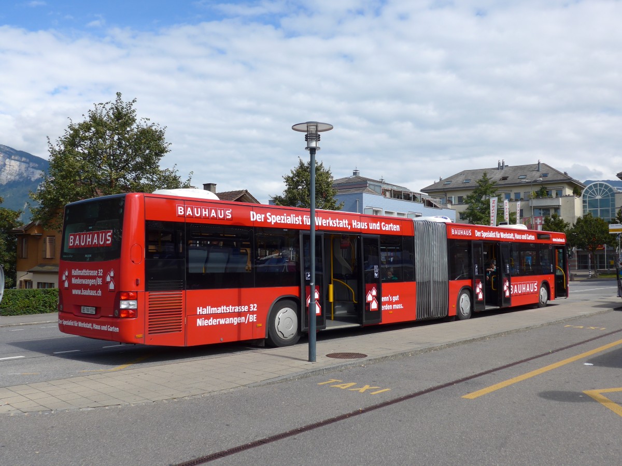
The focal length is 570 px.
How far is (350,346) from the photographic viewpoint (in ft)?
38.0

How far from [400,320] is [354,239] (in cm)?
268

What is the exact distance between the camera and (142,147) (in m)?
24.7

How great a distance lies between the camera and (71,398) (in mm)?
7062

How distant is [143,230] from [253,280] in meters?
2.47

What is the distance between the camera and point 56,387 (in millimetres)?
7738

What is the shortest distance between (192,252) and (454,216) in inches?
2100

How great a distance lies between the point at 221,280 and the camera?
10555 millimetres

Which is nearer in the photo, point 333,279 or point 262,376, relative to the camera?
point 262,376

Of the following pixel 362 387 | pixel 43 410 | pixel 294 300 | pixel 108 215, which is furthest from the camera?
pixel 294 300

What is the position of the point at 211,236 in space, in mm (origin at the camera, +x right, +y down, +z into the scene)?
(-1822, 62, 10500)

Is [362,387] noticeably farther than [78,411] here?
Yes

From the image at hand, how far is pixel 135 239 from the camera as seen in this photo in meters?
9.45

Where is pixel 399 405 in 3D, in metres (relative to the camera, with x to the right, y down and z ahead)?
(1.07, 2.08, 6.89)

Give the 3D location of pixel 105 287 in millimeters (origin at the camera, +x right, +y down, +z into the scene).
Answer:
(-3473, 915, 9664)

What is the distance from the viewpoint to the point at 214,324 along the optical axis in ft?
34.0

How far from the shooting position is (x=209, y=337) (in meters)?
10.3

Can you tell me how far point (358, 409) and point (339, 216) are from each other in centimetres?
716

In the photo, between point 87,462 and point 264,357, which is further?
point 264,357

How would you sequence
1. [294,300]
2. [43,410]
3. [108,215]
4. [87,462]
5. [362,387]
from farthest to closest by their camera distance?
[294,300] > [108,215] > [362,387] > [43,410] > [87,462]

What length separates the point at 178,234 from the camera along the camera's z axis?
394 inches

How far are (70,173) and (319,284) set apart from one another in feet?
50.5

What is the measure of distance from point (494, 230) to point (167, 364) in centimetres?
1292
